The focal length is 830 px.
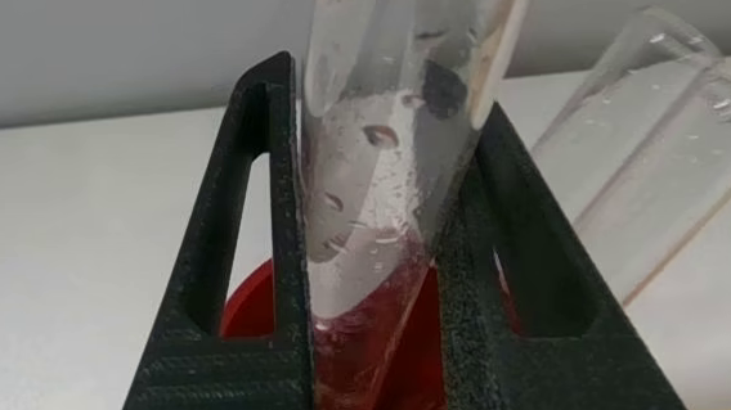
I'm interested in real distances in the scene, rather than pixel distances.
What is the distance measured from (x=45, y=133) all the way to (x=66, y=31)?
5.4 centimetres

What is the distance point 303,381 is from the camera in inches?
3.18

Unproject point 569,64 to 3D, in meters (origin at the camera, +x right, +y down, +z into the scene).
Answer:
(0.089, -0.063, 0.373)

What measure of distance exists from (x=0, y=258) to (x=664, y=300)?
9.63 inches

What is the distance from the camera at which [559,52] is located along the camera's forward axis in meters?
0.365

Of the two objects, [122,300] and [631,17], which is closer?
[122,300]

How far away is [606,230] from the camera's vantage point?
6.19 inches

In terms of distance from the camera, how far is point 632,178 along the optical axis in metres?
0.151

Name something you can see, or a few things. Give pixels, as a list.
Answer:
- emptied red-pigment test tube [399, 143]

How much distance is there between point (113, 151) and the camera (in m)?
0.346

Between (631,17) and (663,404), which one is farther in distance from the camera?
(631,17)

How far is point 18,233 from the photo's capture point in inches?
12.70

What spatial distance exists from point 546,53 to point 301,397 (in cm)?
31.0

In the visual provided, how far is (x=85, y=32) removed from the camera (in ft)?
1.060

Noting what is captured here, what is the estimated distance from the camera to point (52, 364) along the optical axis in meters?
0.290

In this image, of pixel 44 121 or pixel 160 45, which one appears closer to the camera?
pixel 160 45

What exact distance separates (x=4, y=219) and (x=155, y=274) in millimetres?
72

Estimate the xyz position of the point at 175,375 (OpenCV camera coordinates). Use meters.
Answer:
(-0.018, 0.016, 0.080)
